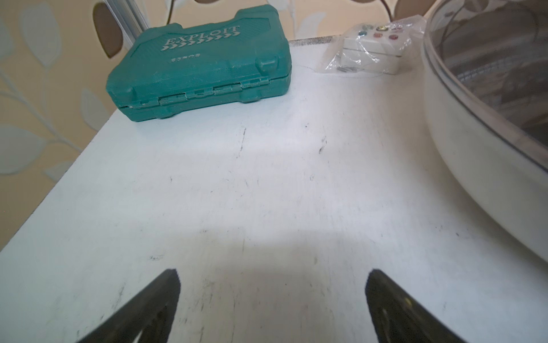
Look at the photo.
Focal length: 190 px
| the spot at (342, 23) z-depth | 37.6 centimetres |
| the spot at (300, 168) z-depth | 20.0 centimetres |
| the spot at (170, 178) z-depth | 21.3 centimetres |
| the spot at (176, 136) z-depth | 25.3 centimetres |
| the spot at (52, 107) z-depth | 27.4 centimetres |
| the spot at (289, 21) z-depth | 38.2 centimetres |
